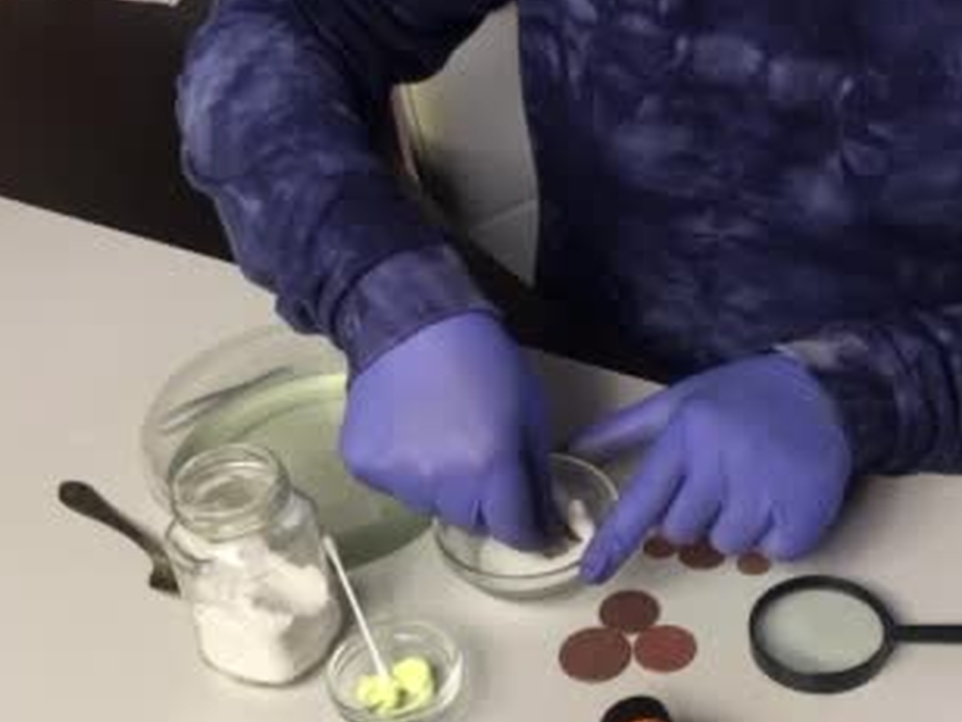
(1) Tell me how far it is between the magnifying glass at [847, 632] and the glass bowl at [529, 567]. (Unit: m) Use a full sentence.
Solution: Taking depth into account, the magnifying glass at [847, 632] and the glass bowl at [529, 567] are 0.18 m apart.
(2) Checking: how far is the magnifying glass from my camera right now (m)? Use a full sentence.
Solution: The depth of the magnifying glass is 1.32 m.
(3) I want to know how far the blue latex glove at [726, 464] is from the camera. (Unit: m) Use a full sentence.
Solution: Measured from the camera, the blue latex glove at [726, 464] is 1.33 m away.
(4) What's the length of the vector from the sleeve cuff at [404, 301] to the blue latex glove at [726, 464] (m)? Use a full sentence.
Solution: The distance from the sleeve cuff at [404, 301] to the blue latex glove at [726, 464] is 0.21 m.
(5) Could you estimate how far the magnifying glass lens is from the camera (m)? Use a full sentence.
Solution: The camera is separated from the magnifying glass lens by 1.32 m.
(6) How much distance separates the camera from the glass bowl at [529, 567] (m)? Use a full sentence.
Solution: The glass bowl at [529, 567] appears at a camera distance of 1.36 m.
